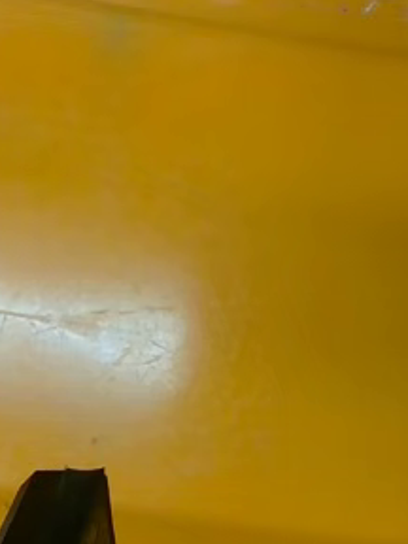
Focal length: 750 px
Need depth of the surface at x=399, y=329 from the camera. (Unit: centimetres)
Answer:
Roughly 28.2 centimetres from the viewpoint.
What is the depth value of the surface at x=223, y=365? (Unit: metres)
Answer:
About 0.298 metres from the camera.
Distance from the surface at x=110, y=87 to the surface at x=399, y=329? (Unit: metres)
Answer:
approx 0.139 metres
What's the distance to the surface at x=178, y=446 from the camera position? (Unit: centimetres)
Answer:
Around 32.0 centimetres.
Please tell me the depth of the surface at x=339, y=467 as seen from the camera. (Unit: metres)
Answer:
Its depth is about 0.320 metres.
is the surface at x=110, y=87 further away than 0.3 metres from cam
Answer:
nope
